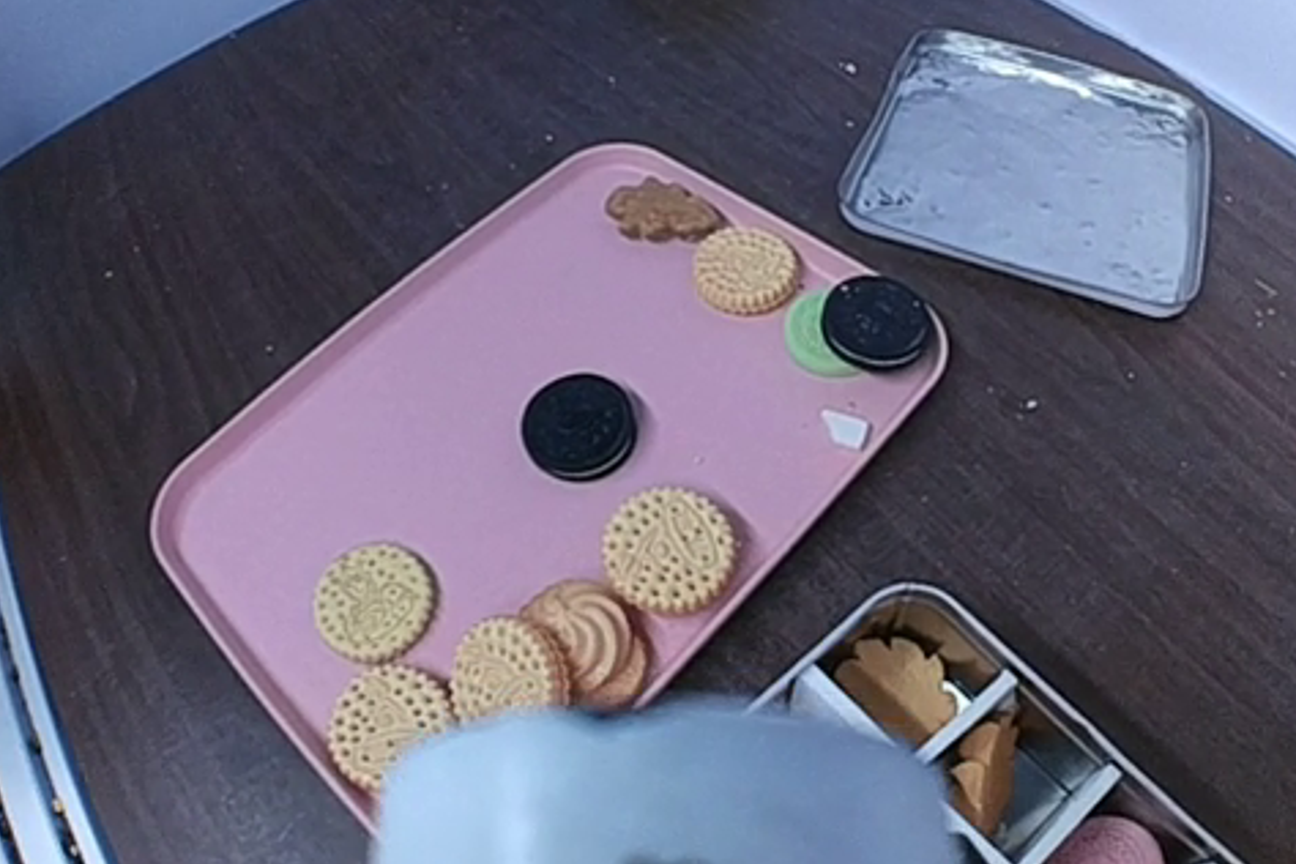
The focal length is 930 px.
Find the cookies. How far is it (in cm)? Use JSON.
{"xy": [671, 548], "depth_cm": 32.4}
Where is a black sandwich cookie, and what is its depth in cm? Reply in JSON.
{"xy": [583, 425], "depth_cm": 36.4}
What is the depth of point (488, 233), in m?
0.436
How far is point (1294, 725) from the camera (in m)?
0.296
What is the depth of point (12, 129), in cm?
54.7
